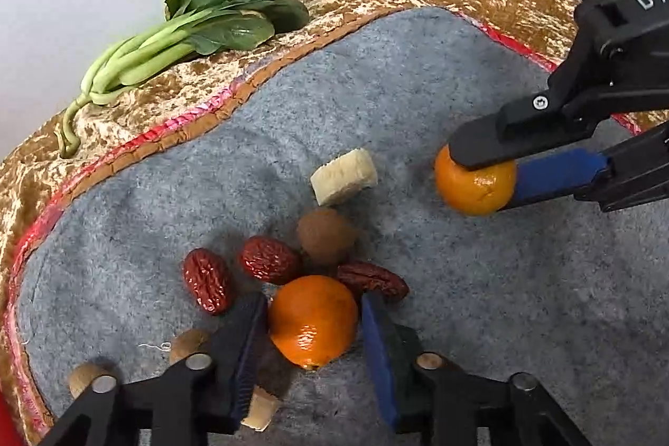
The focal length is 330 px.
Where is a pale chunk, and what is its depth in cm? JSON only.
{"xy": [263, 407], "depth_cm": 10.7}
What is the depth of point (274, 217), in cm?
15.2
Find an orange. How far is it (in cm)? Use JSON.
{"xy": [313, 335], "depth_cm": 10.3}
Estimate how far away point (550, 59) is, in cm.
20.9
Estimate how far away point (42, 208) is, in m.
0.156
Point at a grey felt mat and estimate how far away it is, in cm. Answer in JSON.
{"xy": [513, 344], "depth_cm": 10.6}
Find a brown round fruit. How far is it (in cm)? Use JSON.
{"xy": [326, 235], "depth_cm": 13.4}
